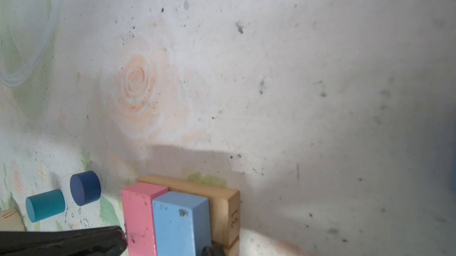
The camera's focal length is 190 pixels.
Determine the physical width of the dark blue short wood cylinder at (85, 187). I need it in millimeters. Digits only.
30
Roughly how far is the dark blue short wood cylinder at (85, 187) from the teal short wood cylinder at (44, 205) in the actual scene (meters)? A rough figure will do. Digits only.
0.10
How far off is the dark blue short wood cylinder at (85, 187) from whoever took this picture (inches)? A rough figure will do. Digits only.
7
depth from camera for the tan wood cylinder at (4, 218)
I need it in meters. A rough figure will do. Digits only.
0.36
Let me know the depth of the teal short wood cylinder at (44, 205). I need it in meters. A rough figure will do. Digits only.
0.23
